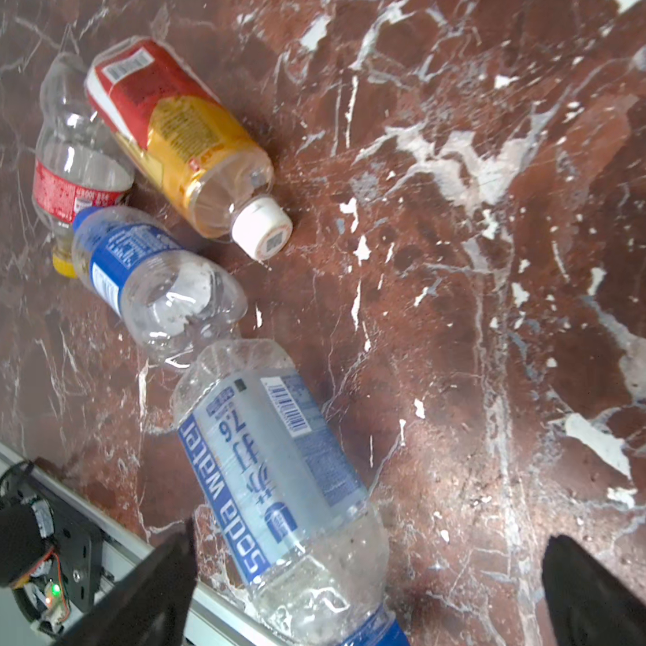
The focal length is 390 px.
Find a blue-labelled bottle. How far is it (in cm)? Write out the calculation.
Pixel: (179, 303)
Edges: (122, 318), (176, 243)
Apparent size = √((176 - 122)² + (318 - 243)²) = 92 px
Real size ≈ 4.9 cm
Depth = focal length · real size / apparent size = 390 · 4.9 / 92 = 20.8 cm
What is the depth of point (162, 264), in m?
0.217
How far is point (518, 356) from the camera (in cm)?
16.6
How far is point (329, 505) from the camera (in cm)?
17.1
